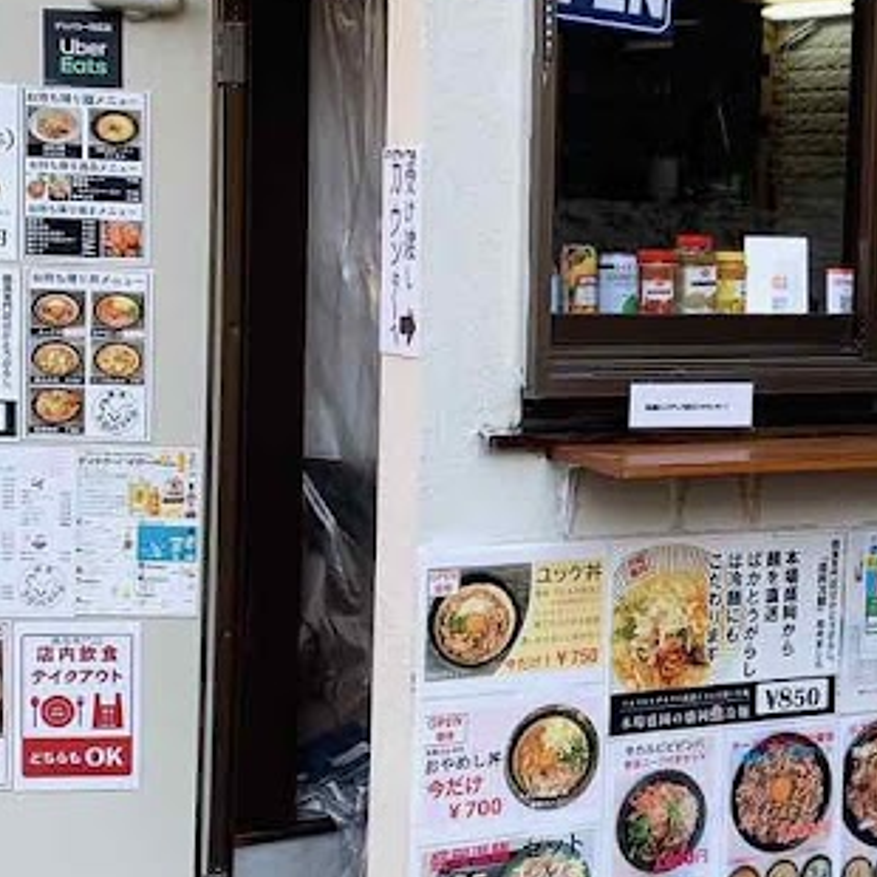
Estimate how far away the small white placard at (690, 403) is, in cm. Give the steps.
Edges: (628, 405), (754, 405)
True span ≈ 25.4 cm
Apparent span = 754 - 628 = 126 px
Focal length ≈ 2200 px
Depth = focal length × true span / apparent span = 2200 × 25.4 / 126 = 443.5 cm
